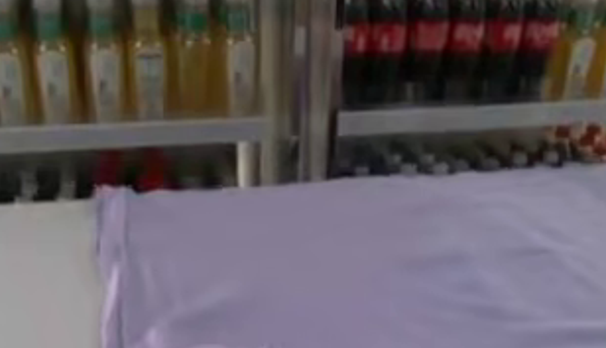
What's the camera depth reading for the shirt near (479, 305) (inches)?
15.5

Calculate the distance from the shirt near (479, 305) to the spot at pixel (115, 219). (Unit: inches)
10.3

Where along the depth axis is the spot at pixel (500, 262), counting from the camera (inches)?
17.8

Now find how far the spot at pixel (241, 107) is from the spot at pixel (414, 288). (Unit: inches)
27.9

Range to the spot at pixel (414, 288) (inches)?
16.1

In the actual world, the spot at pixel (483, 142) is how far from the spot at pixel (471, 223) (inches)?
40.9

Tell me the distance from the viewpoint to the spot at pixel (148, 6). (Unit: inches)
39.6

